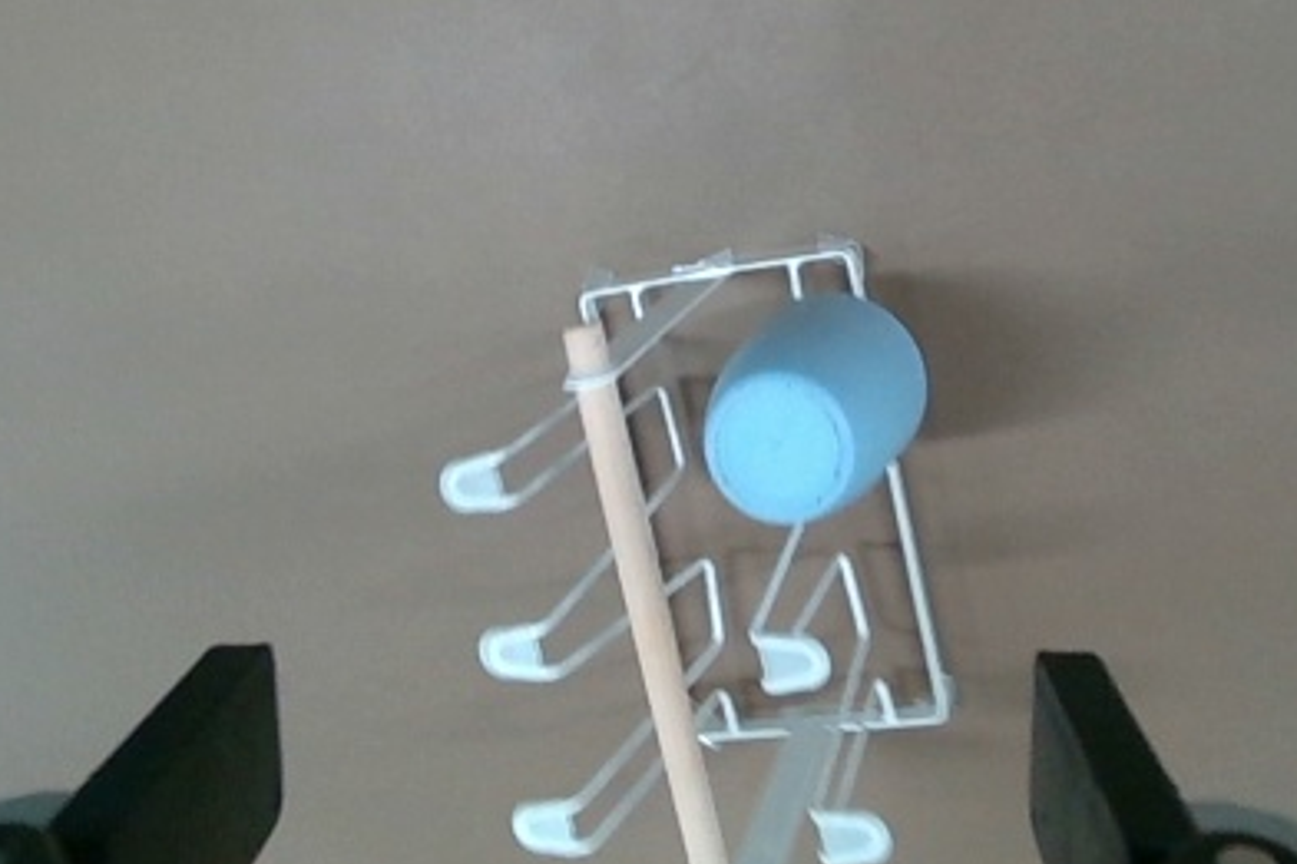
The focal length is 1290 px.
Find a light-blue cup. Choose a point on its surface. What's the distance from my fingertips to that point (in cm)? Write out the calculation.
Where the fingertips would meet: pixel (654, 727), depth ≈ 16.4 cm
Light-blue cup: pixel (818, 405), depth ≈ 42.4 cm
Forward = object depth − fingertip depth = 42.4 − 16.4 = 26.0 cm
Right of the fingertips ≈ 3.8 cm
Down from the fingertips ≈ -0.9 cm
Total distance = √(forward² + right² + down²) = √(26.0² + 3.8² + (-0.9)²) = 26.3 cm
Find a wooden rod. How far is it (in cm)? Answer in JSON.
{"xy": [650, 663], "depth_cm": 44.1}
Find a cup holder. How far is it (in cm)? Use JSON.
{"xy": [911, 574], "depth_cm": 59.8}
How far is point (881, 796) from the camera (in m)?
0.63
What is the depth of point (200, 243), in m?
0.66
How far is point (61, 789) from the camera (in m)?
0.75
